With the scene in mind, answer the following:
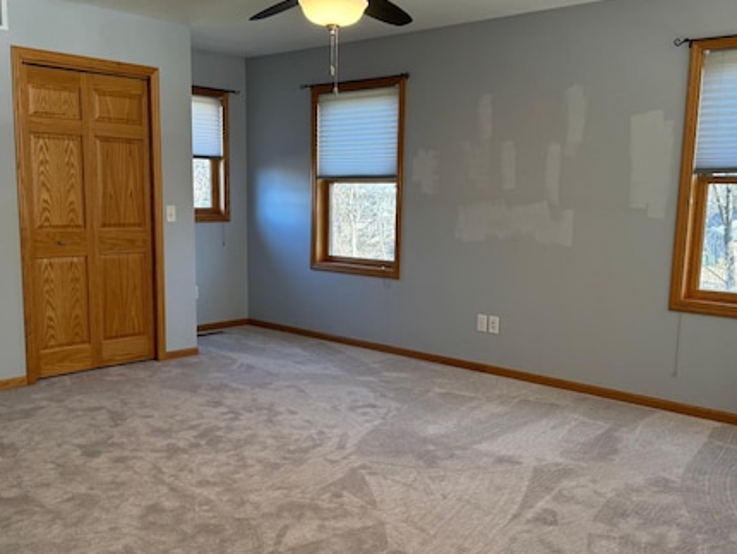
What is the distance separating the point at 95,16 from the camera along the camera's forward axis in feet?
16.6

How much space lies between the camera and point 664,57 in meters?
4.51

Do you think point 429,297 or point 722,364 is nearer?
point 722,364

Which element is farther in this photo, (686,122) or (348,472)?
(686,122)

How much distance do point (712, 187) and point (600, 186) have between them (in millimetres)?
662

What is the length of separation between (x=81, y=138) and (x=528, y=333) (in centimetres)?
346

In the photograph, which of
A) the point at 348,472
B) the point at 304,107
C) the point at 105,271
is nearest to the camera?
the point at 348,472

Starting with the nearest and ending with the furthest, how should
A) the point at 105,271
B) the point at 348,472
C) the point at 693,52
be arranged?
the point at 348,472
the point at 693,52
the point at 105,271

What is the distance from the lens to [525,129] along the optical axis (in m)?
5.14

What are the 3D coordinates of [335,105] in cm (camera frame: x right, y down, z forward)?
(-29, -147, 632)

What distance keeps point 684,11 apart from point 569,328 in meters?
2.07

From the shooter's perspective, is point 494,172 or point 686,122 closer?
point 686,122

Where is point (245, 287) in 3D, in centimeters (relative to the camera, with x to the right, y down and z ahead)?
(-122, 11, 720)

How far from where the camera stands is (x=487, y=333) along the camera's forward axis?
546cm

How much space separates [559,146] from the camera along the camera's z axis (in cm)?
498

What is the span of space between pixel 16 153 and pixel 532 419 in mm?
3698

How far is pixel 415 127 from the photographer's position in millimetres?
5742

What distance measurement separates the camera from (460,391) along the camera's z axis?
4940 mm

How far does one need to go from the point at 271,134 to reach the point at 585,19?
307cm

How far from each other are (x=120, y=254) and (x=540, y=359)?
10.4ft

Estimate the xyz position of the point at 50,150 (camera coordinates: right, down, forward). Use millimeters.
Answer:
(-2174, -865, 4938)

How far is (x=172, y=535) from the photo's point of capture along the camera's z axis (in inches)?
108

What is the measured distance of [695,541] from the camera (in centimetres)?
283
